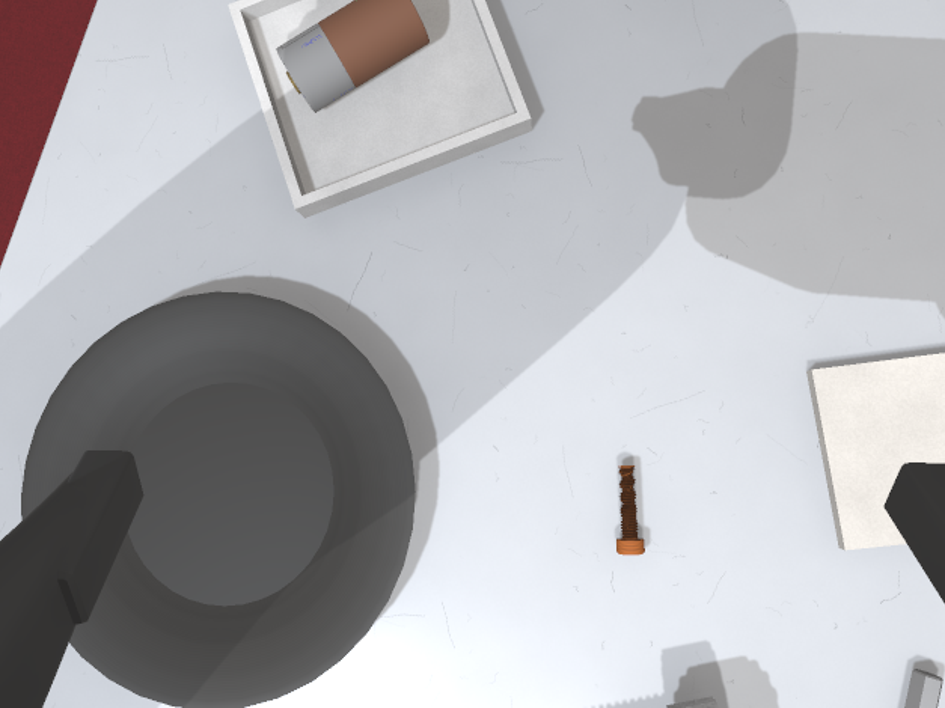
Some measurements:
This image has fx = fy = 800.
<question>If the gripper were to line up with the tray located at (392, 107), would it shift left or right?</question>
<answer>left</answer>
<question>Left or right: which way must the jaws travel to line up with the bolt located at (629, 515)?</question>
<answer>right</answer>
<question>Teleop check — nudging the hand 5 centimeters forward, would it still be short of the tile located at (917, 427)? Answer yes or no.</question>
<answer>yes</answer>
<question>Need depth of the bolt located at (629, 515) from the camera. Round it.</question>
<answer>27 centimeters</answer>
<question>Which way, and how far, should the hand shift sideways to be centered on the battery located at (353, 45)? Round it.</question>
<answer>left by 4 centimeters</answer>
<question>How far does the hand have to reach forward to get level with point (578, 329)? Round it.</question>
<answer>17 centimeters</answer>
